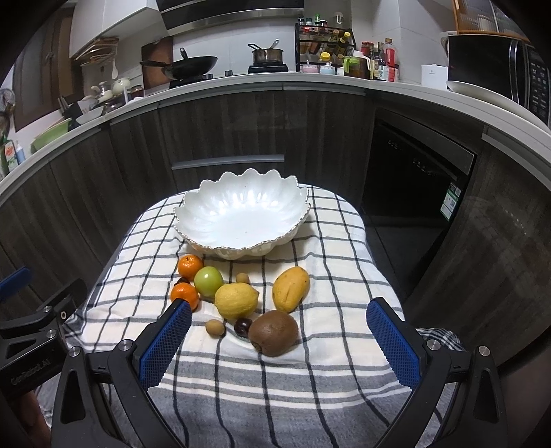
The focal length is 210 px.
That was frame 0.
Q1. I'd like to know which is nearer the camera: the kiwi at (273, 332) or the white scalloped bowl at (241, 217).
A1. Looking at the kiwi at (273, 332) and the white scalloped bowl at (241, 217), the camera sits closer to the kiwi.

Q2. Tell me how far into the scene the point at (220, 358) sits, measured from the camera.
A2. The point at (220, 358) has a depth from the camera of 25 cm.

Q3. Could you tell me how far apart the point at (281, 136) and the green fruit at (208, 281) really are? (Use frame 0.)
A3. A string stretched from the point at (281, 136) to the green fruit at (208, 281) would measure 78 cm.

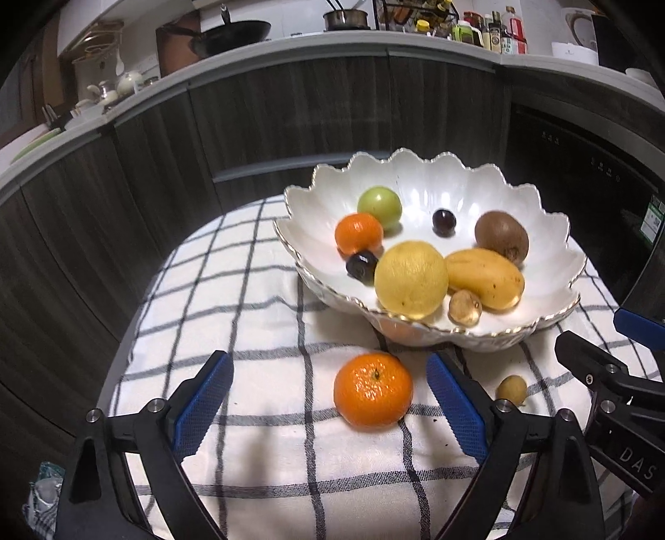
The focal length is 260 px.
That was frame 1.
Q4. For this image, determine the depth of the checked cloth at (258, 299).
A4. The z-distance from the camera to the checked cloth at (258, 299) is 23 cm.

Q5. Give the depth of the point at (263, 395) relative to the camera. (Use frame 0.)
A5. The camera sees the point at (263, 395) at a depth of 21 cm.

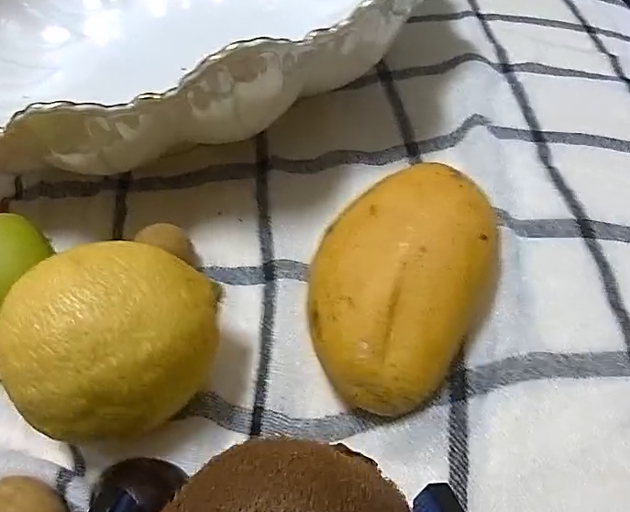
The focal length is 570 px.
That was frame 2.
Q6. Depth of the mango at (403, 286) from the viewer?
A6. The distance between the lens and the mango at (403, 286) is 14 cm.

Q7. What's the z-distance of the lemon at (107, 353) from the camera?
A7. The lemon at (107, 353) lies at roughly 13 cm from the camera.

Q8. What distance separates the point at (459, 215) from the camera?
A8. The distance from the camera to the point at (459, 215) is 15 cm.

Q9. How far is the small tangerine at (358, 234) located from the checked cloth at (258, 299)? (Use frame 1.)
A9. As the crow flies, the small tangerine at (358, 234) to the checked cloth at (258, 299) is 11 cm.

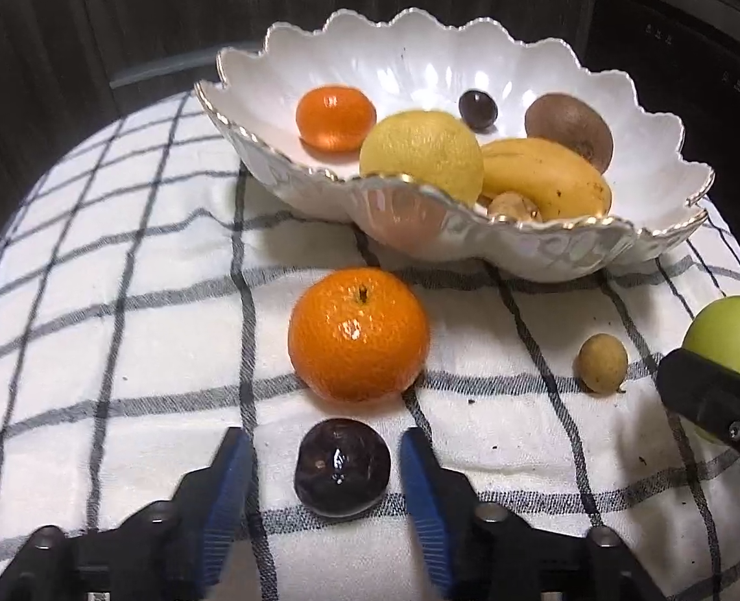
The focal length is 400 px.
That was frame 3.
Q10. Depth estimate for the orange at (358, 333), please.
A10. From where the picture was taken, the orange at (358, 333) is about 12 cm away.

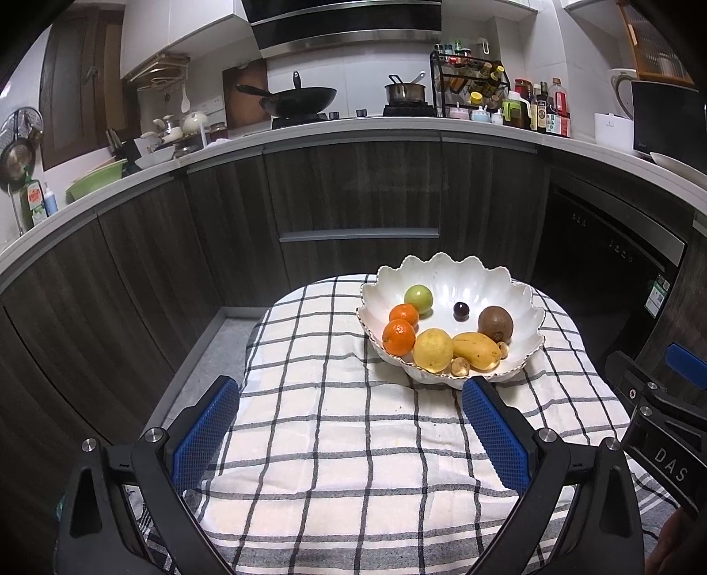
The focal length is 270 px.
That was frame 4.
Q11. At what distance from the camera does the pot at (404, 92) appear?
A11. The distance from the camera to the pot at (404, 92) is 82 cm.

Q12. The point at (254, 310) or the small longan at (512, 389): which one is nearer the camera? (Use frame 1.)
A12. Of the two, the point at (254, 310) and the small longan at (512, 389), the one nearest the camera is the small longan at (512, 389).

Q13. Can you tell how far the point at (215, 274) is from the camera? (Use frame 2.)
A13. From the lens, the point at (215, 274) is about 19 cm away.

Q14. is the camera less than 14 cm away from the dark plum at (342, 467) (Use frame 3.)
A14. Yes.

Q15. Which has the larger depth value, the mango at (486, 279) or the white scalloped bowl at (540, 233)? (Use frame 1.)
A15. Between the white scalloped bowl at (540, 233) and the mango at (486, 279), the one that lies farther from the camera is the white scalloped bowl.

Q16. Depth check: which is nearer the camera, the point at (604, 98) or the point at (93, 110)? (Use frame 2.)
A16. Of the point at (93, 110) and the point at (604, 98), the one nearer the lens is the point at (93, 110).

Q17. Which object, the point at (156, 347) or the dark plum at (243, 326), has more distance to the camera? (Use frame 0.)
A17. Ranking the point at (156, 347) and the dark plum at (243, 326) by depth, the farther comes out as the dark plum at (243, 326).

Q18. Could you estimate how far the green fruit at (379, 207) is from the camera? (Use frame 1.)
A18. The green fruit at (379, 207) is at a depth of 25 cm.

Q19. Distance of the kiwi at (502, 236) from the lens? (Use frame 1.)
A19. The distance between the lens and the kiwi at (502, 236) is 19 cm.

